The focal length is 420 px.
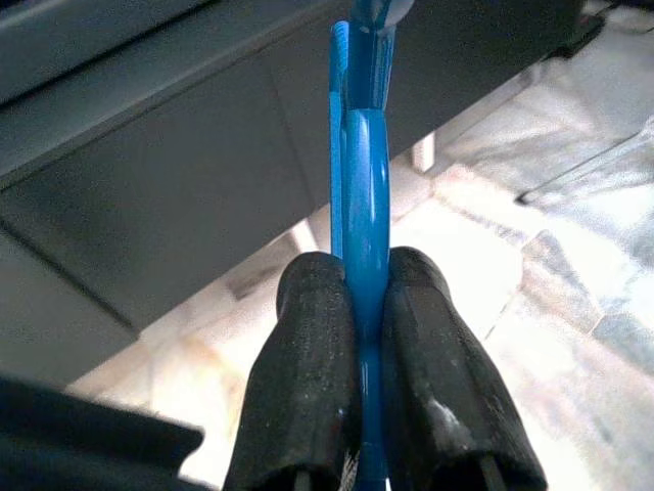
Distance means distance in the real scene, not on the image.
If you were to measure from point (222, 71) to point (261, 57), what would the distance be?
5.2 cm

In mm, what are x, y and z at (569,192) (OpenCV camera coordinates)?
(538, -128, 941)

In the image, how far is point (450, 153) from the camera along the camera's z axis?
1084 mm

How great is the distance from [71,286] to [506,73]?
87.9 centimetres

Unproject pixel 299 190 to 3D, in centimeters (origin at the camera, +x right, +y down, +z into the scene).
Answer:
(-5.5, -9.6, 69.1)

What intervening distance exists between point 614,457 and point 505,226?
46.8 centimetres

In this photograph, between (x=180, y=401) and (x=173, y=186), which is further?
(x=180, y=401)

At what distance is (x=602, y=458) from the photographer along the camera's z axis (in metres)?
0.637

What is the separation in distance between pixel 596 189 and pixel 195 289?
882 millimetres

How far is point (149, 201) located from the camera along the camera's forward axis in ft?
1.762

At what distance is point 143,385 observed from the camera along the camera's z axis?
2.853 feet

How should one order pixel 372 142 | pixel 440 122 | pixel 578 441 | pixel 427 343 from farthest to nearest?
pixel 440 122 > pixel 578 441 > pixel 372 142 > pixel 427 343

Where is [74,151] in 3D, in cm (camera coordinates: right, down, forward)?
(-28.5, -10.7, 45.1)

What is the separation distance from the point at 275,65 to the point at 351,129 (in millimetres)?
491

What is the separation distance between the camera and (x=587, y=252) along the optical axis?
849 mm

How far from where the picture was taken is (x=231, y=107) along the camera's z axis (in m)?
0.525

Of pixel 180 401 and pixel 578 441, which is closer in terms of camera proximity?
pixel 578 441

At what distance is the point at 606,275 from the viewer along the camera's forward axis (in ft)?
2.664

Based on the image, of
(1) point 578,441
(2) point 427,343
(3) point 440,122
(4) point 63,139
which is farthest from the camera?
(3) point 440,122

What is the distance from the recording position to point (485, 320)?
80.5 cm

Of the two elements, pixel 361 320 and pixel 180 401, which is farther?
pixel 180 401

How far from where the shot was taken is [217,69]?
1.595 feet

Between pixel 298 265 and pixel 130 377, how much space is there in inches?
37.32
